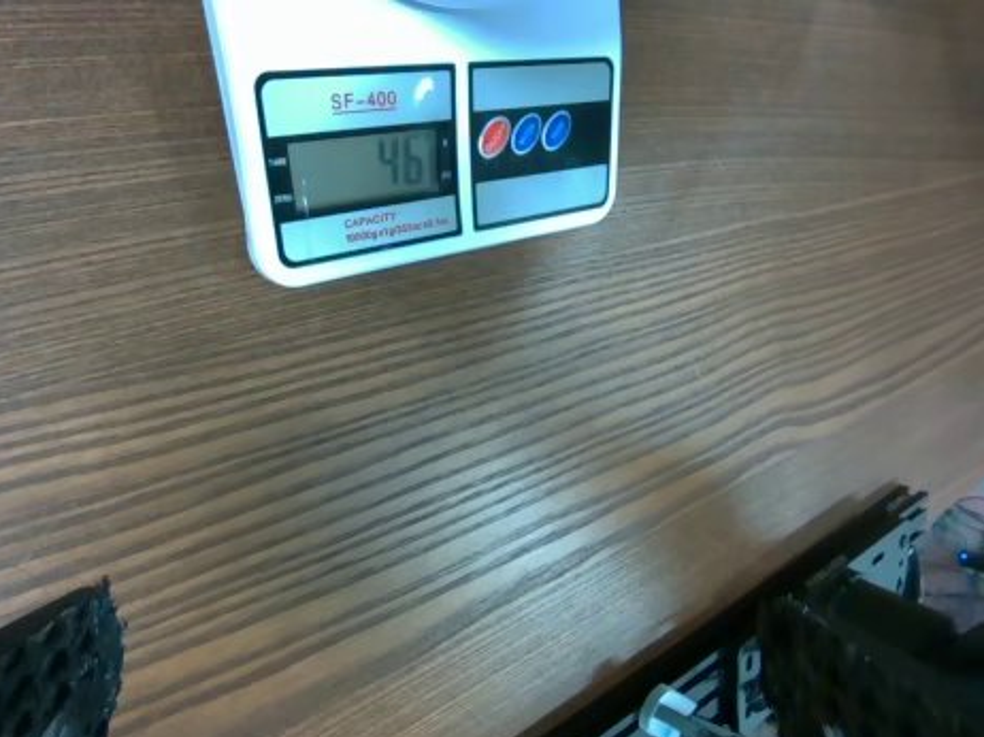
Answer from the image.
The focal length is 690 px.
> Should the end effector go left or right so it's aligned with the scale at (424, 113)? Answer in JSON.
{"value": "left"}
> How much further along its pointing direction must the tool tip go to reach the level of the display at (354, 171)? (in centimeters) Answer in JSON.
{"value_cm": 14.9}
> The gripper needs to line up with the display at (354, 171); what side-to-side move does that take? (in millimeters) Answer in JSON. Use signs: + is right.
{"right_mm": -32}
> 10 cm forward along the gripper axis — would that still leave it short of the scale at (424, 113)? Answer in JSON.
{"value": true}
